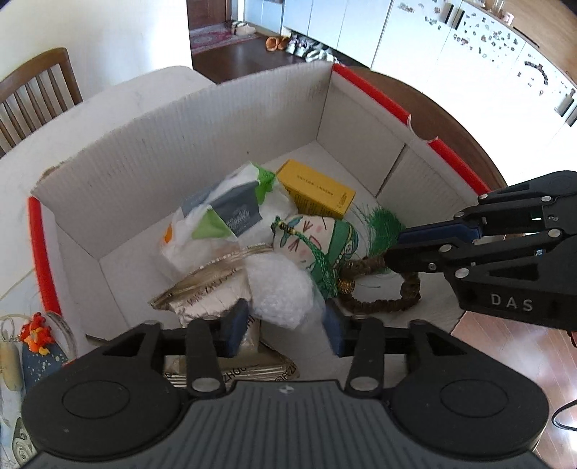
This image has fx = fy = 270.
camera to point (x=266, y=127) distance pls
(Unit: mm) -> around 235 mm
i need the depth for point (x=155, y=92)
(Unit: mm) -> around 338 mm
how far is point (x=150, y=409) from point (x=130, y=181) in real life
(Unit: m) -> around 0.182 m
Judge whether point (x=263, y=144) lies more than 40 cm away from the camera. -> no
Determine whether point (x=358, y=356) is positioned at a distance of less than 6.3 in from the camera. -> yes
